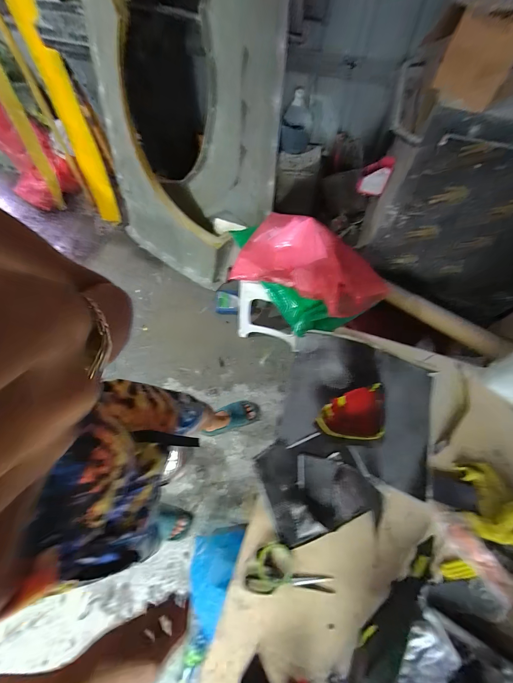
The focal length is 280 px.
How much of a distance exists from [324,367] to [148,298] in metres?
1.071

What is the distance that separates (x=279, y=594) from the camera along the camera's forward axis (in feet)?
2.399

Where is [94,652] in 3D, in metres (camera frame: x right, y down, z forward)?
(-0.171, 0.329, 0.292)

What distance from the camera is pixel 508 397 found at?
2.764 feet

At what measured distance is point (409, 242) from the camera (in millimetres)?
1186

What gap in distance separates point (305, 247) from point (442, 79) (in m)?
0.575

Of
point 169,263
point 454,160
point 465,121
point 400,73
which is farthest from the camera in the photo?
point 169,263

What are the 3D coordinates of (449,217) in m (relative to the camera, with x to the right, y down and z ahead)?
(0.720, -0.464, 1.030)

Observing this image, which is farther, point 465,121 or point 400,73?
point 400,73

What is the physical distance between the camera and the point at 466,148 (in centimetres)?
82.8

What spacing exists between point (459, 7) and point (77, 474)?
4.110ft

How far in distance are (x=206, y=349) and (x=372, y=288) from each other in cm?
85.1

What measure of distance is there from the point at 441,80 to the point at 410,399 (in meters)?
0.953

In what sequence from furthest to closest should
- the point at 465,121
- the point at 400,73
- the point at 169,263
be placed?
the point at 169,263, the point at 400,73, the point at 465,121

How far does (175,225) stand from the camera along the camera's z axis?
4.378ft

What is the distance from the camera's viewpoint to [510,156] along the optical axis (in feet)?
2.662

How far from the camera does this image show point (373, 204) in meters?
1.474

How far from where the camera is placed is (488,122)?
75.6 cm

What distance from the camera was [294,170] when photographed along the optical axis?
1.519 metres

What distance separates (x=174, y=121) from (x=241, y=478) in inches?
65.96

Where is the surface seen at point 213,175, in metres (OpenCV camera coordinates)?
(-0.200, -0.773, 1.286)

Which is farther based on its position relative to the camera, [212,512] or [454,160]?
[212,512]
